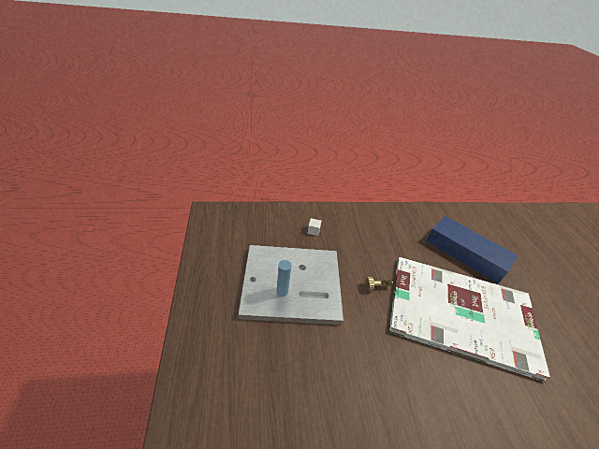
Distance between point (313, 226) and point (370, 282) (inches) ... 5.0
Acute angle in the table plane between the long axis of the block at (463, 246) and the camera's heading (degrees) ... 52
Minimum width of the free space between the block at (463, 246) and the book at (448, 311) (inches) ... 0.4
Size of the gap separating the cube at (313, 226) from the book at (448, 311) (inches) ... 5.0
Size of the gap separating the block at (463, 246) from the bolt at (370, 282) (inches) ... 4.9
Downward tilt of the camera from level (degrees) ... 43
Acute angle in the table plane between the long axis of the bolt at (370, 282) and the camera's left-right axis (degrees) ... 7
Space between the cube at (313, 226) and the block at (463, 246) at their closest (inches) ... 6.9
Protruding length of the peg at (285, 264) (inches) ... 2.1
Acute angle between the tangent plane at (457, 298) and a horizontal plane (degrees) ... 0
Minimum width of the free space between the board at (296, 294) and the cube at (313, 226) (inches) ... 1.5
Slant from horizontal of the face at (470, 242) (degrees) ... 0
